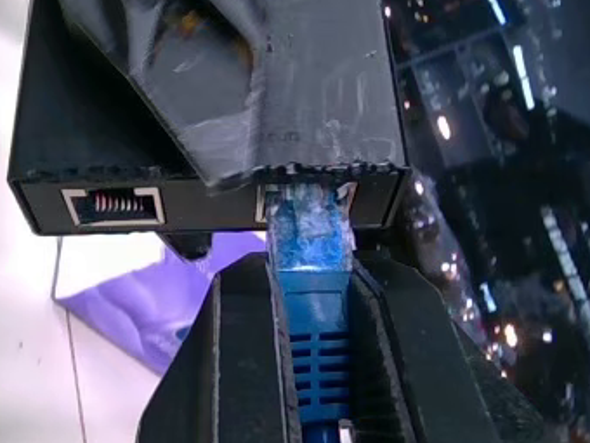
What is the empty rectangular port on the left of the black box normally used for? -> Plugging in a network cable.
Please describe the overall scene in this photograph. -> Two dark gripper fingers hold a blue cable connector at a port on a black box, which has another, empty port to its left. A purple and white item lies on a pale surface below the box. The right side of the view is dark and scattered with small bright lights or reflections.
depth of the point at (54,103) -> About 91 millimeters.
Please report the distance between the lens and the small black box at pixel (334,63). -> About 101 millimeters.
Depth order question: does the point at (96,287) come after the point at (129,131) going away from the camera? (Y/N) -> Y.
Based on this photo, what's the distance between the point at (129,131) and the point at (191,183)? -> About 11 millimeters.
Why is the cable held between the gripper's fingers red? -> It is not red; it is blue.
